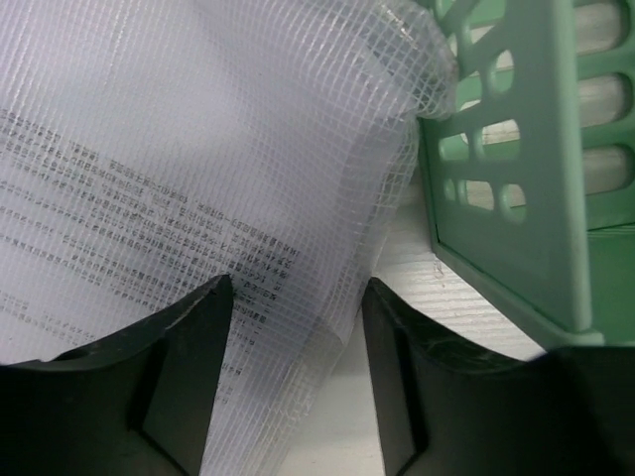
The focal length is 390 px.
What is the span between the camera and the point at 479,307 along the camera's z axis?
15.0 centimetres

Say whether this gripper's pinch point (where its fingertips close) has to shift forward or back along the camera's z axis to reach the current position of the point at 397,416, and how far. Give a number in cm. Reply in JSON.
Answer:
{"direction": "back", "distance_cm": 5.8}

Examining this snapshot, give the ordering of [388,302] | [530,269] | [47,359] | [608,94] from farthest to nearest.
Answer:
[47,359]
[608,94]
[388,302]
[530,269]

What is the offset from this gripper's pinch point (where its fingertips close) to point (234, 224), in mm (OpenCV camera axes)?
(-24, -23, 1)

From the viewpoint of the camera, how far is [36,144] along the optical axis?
15.1 centimetres

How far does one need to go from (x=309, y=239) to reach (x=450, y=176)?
2.26 inches

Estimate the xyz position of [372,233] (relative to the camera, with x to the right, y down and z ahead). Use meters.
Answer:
(0.023, -0.003, 0.141)

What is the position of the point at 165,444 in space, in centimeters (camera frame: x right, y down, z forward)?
(-3.2, 4.5, 8.5)

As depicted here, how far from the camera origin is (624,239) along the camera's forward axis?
0.410ft

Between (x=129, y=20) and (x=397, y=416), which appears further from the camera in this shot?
(x=129, y=20)

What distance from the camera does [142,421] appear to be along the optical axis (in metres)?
0.073

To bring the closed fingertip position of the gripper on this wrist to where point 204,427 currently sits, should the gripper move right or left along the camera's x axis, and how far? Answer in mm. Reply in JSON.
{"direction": "left", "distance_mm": 26}

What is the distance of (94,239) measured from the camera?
0.156m

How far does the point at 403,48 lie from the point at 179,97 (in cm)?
8.3

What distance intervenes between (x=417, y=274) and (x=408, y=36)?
0.083 meters

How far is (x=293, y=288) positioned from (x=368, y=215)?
0.042 meters

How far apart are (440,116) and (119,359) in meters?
0.099

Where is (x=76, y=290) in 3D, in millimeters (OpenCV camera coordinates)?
(-97, 20, 160)

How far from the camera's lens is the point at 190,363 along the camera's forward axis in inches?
3.99

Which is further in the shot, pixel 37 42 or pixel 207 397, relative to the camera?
pixel 37 42

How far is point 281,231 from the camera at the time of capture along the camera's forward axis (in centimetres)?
15.0

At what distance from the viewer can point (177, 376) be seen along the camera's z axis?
0.303ft

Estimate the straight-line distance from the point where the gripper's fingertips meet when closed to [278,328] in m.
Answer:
0.021

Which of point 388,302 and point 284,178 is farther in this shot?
point 284,178

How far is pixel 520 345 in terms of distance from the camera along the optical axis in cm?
15.1

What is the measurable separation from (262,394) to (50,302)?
97 mm

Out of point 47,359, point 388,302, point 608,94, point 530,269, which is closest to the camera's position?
point 530,269
